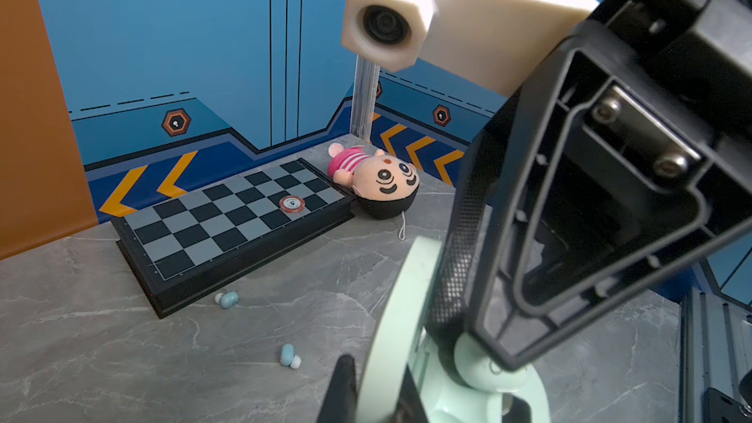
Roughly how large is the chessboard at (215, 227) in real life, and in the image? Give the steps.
Physical size: about 31.2 cm
Edges: (133, 271), (320, 172)
Size in the image = sqrt((320 - 133)^2 + (271 - 172)^2) = 212 px
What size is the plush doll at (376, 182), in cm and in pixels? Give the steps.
Physical size: about 16.6 cm
Edges: (331, 160), (412, 200)
Size in the image = sqrt((412 - 331)^2 + (200 - 160)^2) = 90 px
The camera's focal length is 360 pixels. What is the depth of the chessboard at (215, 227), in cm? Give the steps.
Depth = focal length * physical size / size in the image = 360 * 31.2 / 212 = 53.0 cm
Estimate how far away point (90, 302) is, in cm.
42.3
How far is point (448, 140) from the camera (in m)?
0.823
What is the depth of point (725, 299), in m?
0.580
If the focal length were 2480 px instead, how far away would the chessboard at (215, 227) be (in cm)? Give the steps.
Depth = focal length * physical size / size in the image = 2480 * 31.2 / 212 = 365.0 cm
